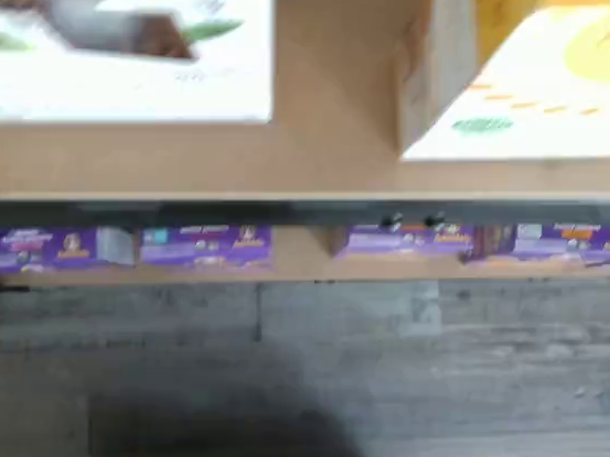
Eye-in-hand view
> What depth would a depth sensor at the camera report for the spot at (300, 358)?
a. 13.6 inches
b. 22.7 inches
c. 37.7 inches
c
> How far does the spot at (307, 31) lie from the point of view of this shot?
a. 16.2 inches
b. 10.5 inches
b
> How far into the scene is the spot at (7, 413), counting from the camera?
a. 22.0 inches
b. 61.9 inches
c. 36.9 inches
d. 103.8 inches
c
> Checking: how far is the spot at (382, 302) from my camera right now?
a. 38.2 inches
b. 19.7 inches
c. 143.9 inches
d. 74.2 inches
a
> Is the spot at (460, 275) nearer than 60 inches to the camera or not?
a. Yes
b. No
a
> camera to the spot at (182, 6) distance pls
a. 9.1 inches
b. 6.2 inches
b
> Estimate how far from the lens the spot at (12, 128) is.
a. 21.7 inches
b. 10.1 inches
b
